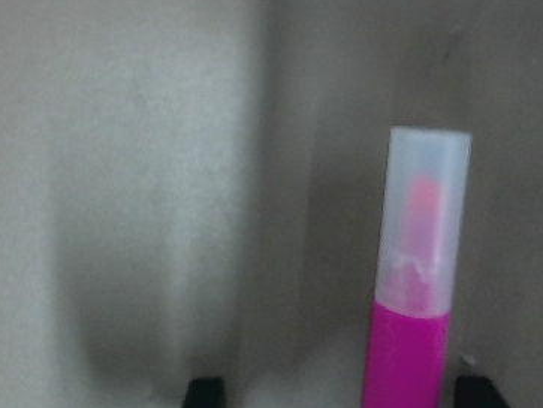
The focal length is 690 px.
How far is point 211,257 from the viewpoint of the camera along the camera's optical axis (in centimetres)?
14.7

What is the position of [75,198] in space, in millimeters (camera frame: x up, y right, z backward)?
(1, -41, -145)

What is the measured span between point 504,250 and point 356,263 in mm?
31

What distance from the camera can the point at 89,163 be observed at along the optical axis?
143mm

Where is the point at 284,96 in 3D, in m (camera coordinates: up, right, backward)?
(0.022, 0.003, -0.140)

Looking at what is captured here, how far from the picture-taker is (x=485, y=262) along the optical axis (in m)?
0.145

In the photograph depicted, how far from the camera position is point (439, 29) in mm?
136

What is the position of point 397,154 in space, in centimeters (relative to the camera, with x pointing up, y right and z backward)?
(1.0, 2.5, -13.7)

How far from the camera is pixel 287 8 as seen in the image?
136mm

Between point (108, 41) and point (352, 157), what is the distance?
5.5cm

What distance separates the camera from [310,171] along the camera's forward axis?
0.142 meters

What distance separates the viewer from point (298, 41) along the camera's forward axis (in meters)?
0.137

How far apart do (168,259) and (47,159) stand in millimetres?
32

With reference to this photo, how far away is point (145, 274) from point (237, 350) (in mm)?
25

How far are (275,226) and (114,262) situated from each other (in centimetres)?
3.5

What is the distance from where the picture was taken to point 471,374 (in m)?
0.150

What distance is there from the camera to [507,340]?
14.9 cm

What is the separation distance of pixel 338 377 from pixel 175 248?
4.5 centimetres
